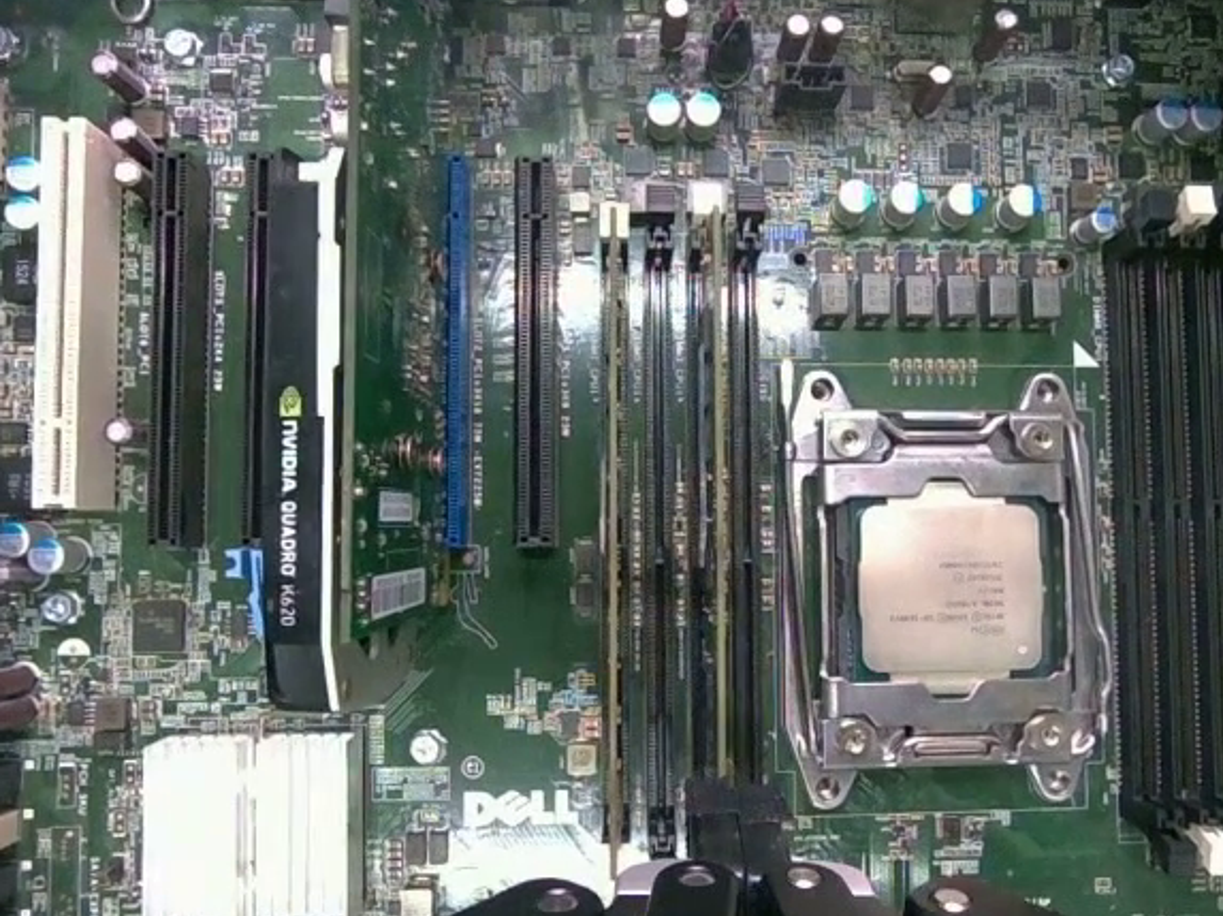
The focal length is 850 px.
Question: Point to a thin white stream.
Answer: no thin white stream visible

Question: Give a pixel on the processor, and its distance along the optical axis in cm.
Answer: 957,590, 19.6 cm

